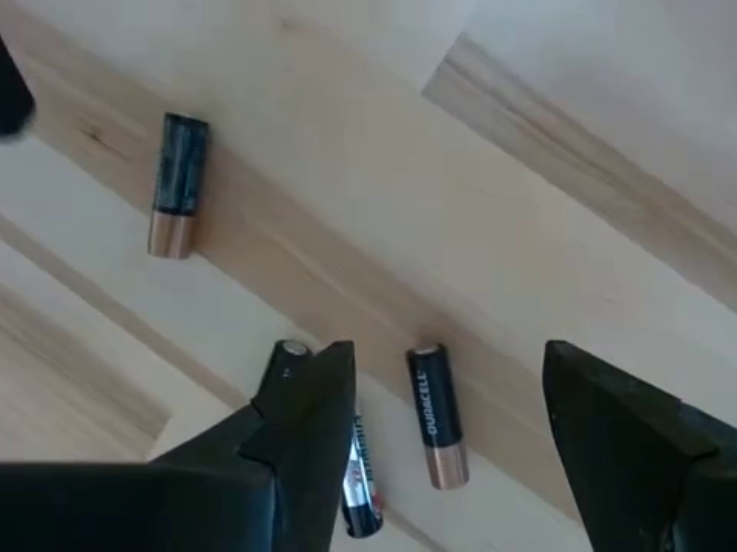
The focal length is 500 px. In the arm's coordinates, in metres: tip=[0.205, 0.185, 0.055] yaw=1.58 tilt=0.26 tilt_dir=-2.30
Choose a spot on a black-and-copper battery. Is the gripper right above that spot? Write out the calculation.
Black-and-copper battery: at (186, 131)
Going straight down, the gripper lands at: (466, 303)
Offset right in the picture: about -0.093 m
Offset up in the picture: about 0.057 m
Picture right, in the arm's axes = (cos(yaw), sin(yaw)) = (cos(1.58), sin(1.58)) = (-0.009, 1.000)
Picture up, in the arm's axes = (-sin(yaw), cos(yaw)) = (-1.000, -0.009)
Move = offset right * picture right + offset up * picture up = -0.093 * (-0.009, 1.000) + 0.057 * (-1.000, -0.009) = (-0.056, -0.094) m
Goal = tip + move = (0.205, 0.185) + (-0.056, -0.094) = (0.149, 0.091) m
Distance to move = sqrt((-0.056)^2 + (-0.094)^2) = 0.109 m
Lined up (within 0.02 m)? 0.109 >= 0.02, so no
